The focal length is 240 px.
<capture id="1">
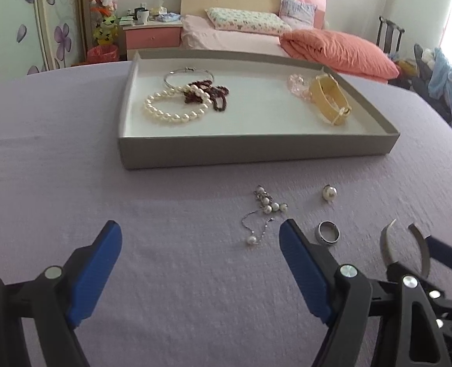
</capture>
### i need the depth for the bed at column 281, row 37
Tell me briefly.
57.3 inches.

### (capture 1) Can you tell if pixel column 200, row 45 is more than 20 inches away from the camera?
Yes

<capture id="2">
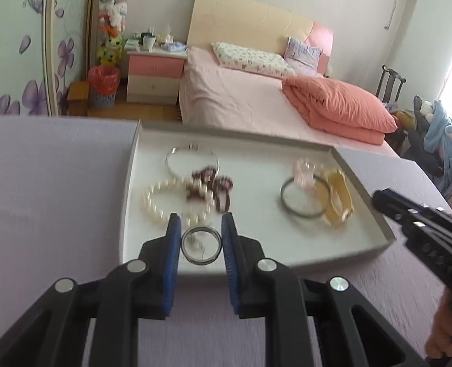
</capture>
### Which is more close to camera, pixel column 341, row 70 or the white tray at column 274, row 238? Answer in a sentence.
The white tray at column 274, row 238 is closer.

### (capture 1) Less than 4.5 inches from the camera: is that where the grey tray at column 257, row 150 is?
No

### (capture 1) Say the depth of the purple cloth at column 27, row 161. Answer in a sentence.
It's 6.9 inches away.

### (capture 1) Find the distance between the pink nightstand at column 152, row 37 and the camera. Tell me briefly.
Approximately 61.1 inches.

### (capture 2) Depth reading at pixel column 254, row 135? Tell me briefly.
About 13.9 inches from the camera.

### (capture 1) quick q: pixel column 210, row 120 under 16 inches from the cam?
Yes

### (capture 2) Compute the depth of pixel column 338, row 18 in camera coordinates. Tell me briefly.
Depth: 76.2 inches.

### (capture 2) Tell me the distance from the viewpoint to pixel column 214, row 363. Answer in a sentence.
The camera is 5.9 inches from pixel column 214, row 363.

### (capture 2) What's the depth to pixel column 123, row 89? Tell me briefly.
Approximately 71.3 inches.

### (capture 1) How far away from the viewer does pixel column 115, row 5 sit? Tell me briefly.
Roughly 55.7 inches from the viewpoint.

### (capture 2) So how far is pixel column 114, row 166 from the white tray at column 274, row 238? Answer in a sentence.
They're about 8.2 inches apart.

